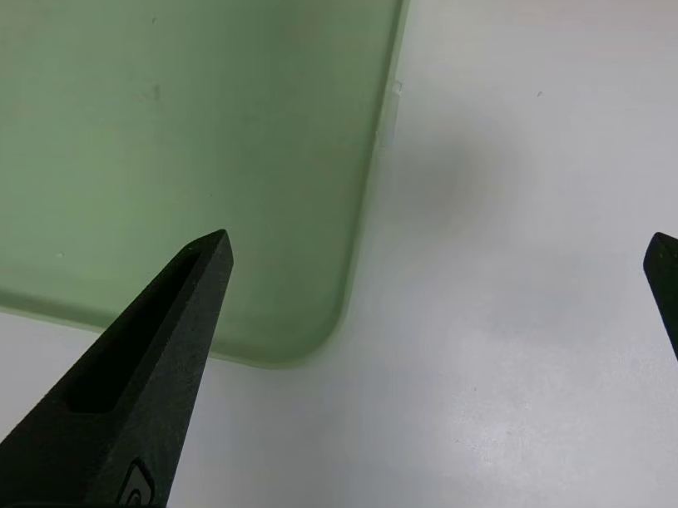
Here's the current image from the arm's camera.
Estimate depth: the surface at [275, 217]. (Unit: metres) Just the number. 0.258
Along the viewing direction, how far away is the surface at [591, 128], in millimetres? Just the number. 239
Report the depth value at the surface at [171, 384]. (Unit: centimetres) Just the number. 8.8
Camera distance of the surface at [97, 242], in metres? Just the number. 0.269
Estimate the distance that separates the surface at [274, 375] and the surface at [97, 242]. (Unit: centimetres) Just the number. 10.6
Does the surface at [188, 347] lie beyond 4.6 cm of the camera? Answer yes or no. Yes
